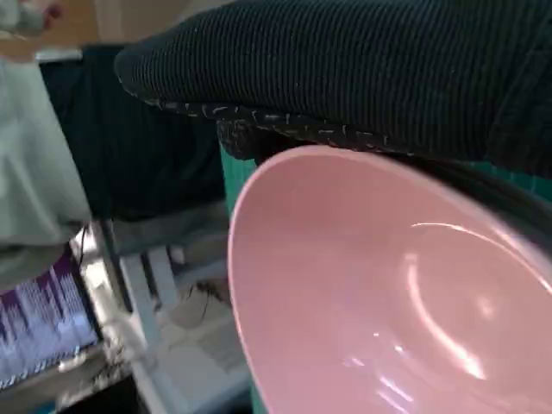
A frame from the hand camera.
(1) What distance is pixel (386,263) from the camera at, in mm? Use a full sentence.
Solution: The distance between the lens and pixel (386,263) is 138 mm.
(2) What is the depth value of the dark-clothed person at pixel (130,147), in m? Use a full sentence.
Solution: Relative to the camera, the dark-clothed person at pixel (130,147) sits at a depth of 0.634 m.
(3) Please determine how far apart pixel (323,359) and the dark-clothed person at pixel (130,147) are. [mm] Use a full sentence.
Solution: A straight line from pixel (323,359) to the dark-clothed person at pixel (130,147) would be 589 mm long.
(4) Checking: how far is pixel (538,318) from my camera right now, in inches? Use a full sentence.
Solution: From the viewpoint of this photo, pixel (538,318) is 4.2 in away.
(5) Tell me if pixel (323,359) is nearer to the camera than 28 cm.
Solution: Yes.
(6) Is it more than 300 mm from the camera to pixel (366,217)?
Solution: No.
